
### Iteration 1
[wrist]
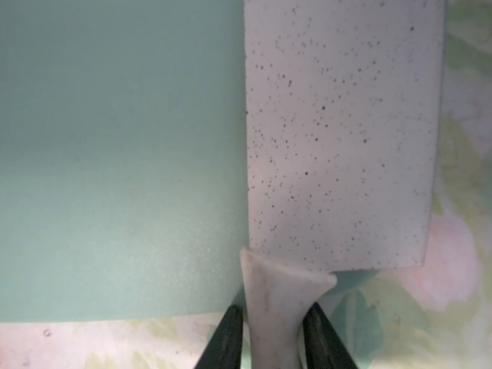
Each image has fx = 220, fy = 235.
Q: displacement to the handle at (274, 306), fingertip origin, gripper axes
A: Left by 0.1 cm, then up by 1.4 cm, then back by 0.9 cm.

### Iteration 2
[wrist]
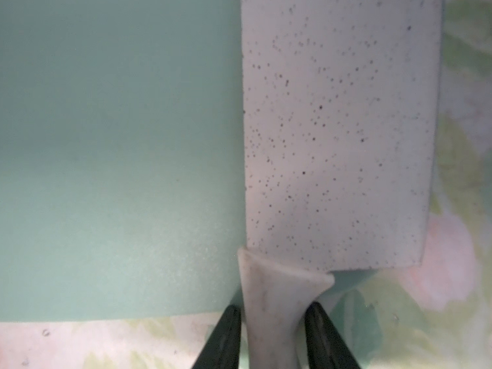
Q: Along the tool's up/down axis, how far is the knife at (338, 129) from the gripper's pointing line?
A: Up by 6.7 cm.
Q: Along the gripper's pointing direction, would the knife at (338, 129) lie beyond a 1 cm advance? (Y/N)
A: Y.
